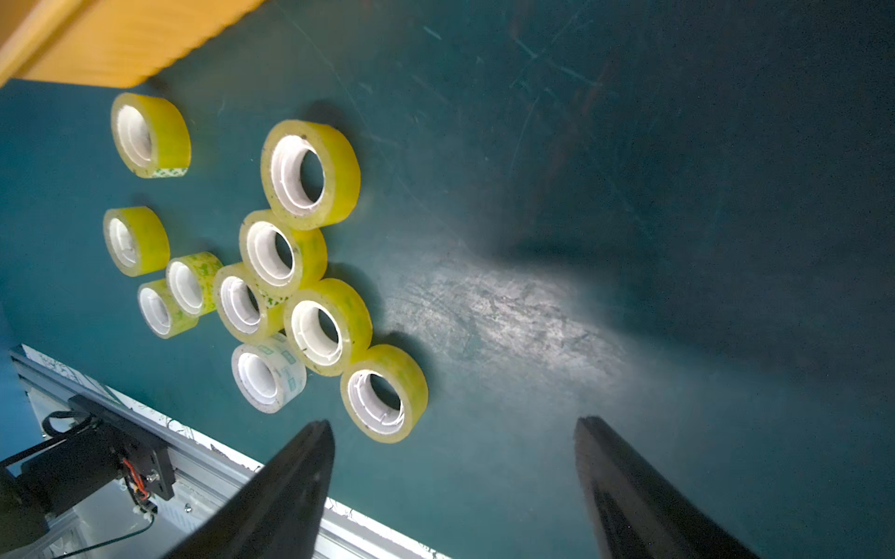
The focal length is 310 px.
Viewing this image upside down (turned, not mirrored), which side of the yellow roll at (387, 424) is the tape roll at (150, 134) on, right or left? Right.
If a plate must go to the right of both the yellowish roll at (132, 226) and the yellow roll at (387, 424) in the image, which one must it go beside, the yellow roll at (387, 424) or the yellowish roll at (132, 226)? The yellow roll.
